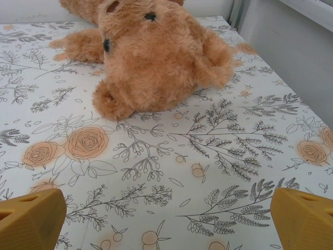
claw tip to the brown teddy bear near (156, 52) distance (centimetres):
13
